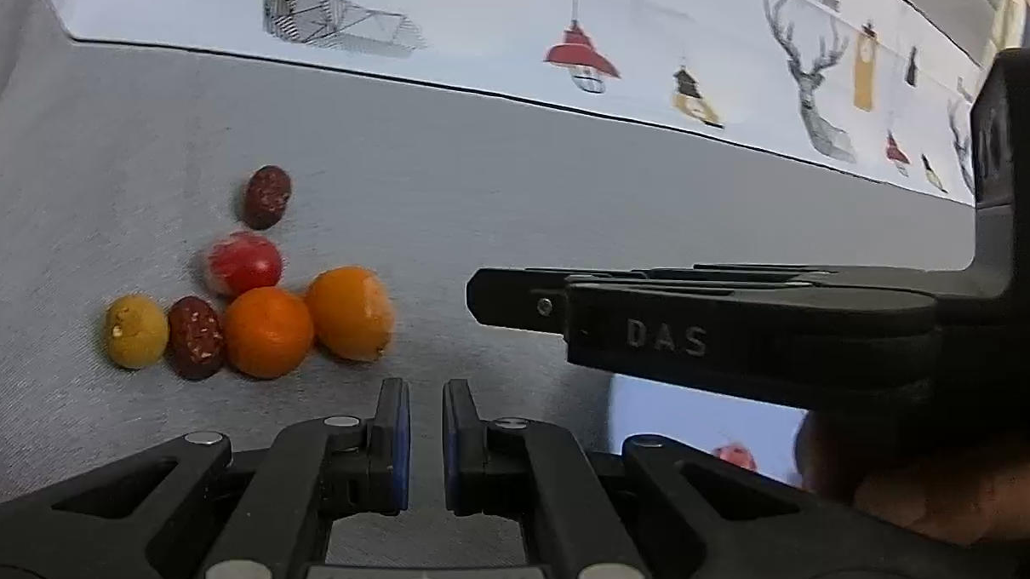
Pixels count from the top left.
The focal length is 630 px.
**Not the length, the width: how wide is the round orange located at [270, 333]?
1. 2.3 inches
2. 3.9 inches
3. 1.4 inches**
3.

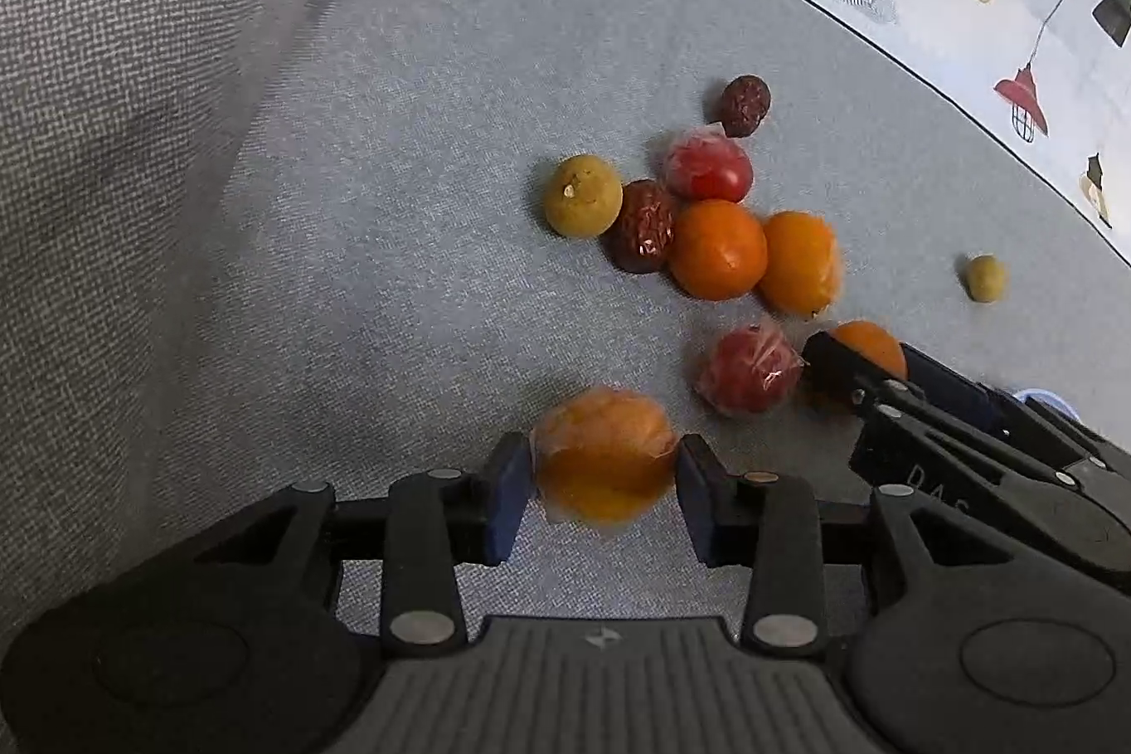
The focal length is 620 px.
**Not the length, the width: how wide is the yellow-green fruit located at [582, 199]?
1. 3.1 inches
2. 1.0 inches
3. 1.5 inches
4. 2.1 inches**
2.

